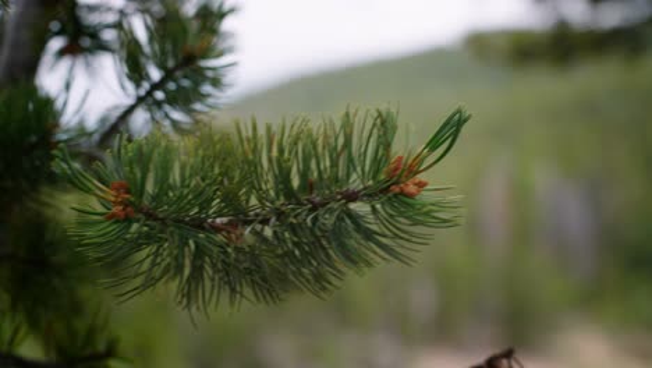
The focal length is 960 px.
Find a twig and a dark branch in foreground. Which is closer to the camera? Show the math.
Twig: pixel (144, 99), depth ≈ 67.7 cm
Dark branch in foreground: pixel (257, 216), depth ≈ 49.9 cm
Depths: 49.9 < 67.7
Closer: dark branch in foreground
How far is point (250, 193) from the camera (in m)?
0.496
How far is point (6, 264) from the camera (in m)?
0.711
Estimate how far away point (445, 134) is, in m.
0.450
